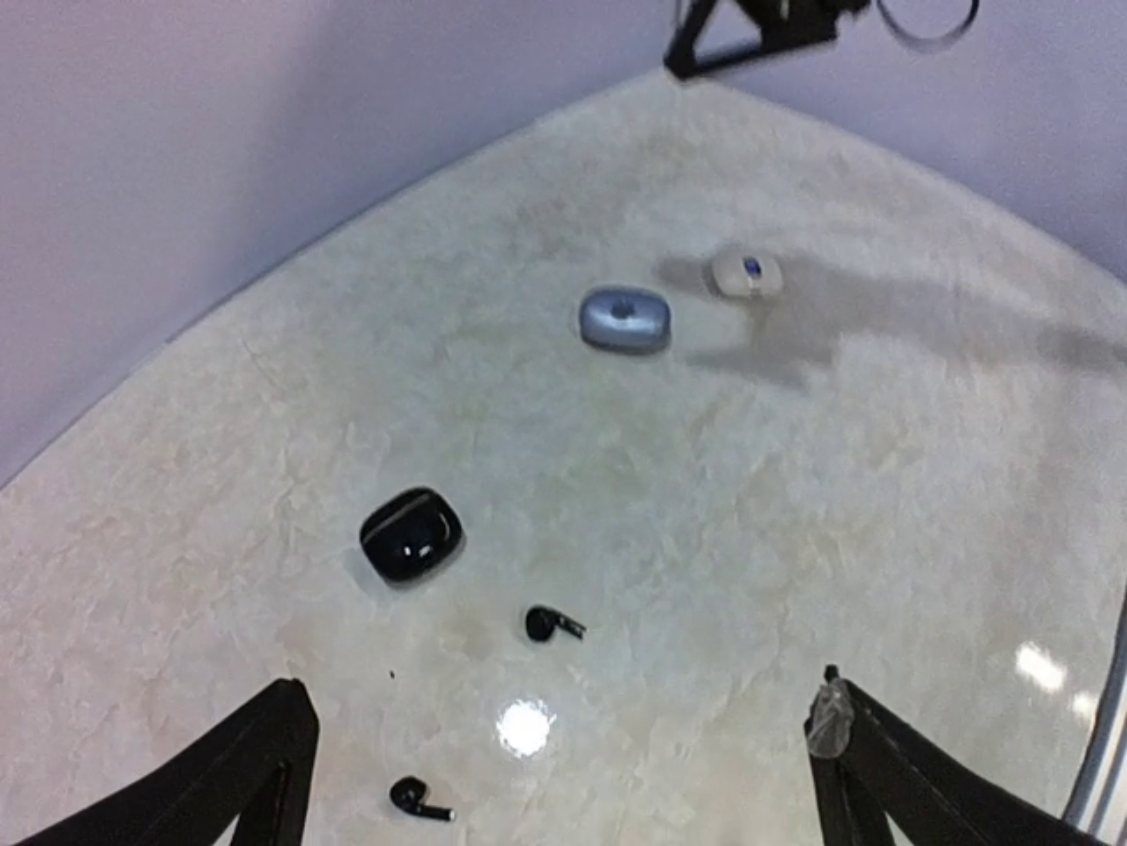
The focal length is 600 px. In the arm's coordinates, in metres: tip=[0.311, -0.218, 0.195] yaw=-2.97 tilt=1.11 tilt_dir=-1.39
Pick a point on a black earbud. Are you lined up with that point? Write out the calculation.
Black earbud: at (409, 792)
Going straight down, the gripper lands at: (565, 785)
Offset right in the image ≈ -0.073 m
Offset up in the image ≈ -0.008 m
Image right, in the arm's axes = (cos(yaw), sin(yaw)) = (cos(-2.97), sin(-2.97)) = (-0.985, -0.171)
Image up, in the arm's axes = (-sin(yaw), cos(yaw)) = (0.171, -0.985)
Move = offset right × image right + offset up × image up = -0.073 × (-0.985, -0.171) + (-0.008) × (0.171, -0.985) = (0.071, 0.020) m
New position = tip + move = (0.311, -0.218) + (0.071, 0.020) = (0.382, -0.198) m
Distance to move = √(0.071² + 0.020²) = 0.074 m
Lined up (within 0.02 m)? 0.074 ≥ 0.02, so no
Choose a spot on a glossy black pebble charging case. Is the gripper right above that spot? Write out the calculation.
Glossy black pebble charging case: at (412, 533)
Going straight down, the gripper lands at: (565, 785)
Offset right in the image ≈ -0.081 m
Offset up in the image ≈ 0.126 m
Image right, in the arm's axes = (cos(yaw), sin(yaw)) = (cos(-2.97), sin(-2.97)) = (-0.985, -0.171)
Image up, in the arm's axes = (-sin(yaw), cos(yaw)) = (0.171, -0.985)
Move = offset right × image right + offset up × image up = -0.081 × (-0.985, -0.171) + 0.126 × (0.171, -0.985) = (0.101, -0.110) m
New position = tip + move = (0.311, -0.218) + (0.101, -0.110) = (0.412, -0.328) m
Distance to move = √(0.101² + (-0.110)²) = 0.149 m
Lined up (within 0.02 m)? 0.149 ≥ 0.02, so no
